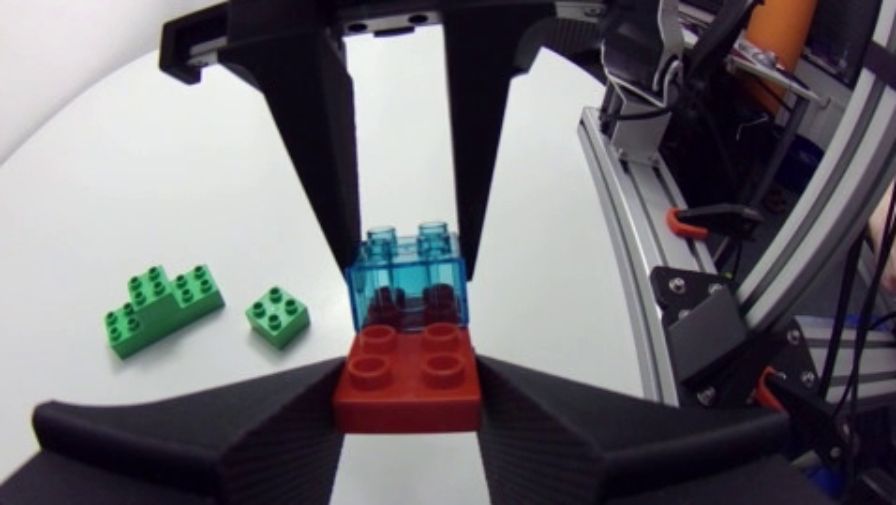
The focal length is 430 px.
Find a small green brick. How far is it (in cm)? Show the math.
Location: (274, 314)
Endpoints: (259, 298), (297, 336)
Size in the image = √((297 − 259)² + (336 − 298)²) = 54 px
Actual size ≈ 3.7 cm
Depth = focal length × actual size / size in the image = 430 × 3.7 / 54 = 29.5 cm
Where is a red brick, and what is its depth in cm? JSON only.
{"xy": [411, 376], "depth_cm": 9.3}
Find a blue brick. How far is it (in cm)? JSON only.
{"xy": [405, 280], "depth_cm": 11.8}
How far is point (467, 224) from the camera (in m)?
0.116
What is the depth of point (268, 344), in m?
0.279
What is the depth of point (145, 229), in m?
0.353
